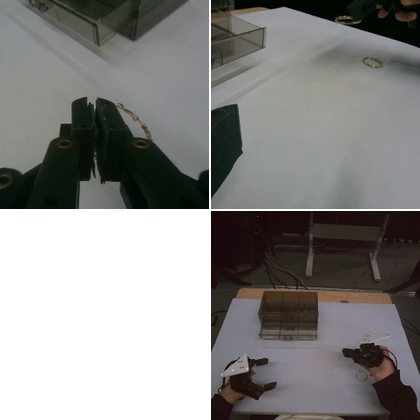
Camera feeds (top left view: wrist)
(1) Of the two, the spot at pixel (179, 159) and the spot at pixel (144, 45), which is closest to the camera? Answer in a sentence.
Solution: Of the spot at pixel (144, 45) and the spot at pixel (179, 159), the one nearer the lens is the spot at pixel (179, 159).
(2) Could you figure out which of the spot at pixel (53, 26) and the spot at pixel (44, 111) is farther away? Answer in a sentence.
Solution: Between the spot at pixel (53, 26) and the spot at pixel (44, 111), the one lying at greater depth is the spot at pixel (53, 26).
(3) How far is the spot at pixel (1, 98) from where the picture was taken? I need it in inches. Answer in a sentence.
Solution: In camera coordinates, the spot at pixel (1, 98) has a depth of 8.9 inches.
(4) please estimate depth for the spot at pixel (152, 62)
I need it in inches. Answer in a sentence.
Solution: The spot at pixel (152, 62) sits 10.1 inches from the camera.
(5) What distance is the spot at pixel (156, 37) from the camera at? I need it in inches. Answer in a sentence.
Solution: Relative to the camera, the spot at pixel (156, 37) sits at a depth of 11.1 inches.
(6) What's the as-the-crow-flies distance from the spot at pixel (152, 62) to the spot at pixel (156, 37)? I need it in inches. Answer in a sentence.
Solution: Between the spot at pixel (152, 62) and the spot at pixel (156, 37), the distance is 1.9 inches.
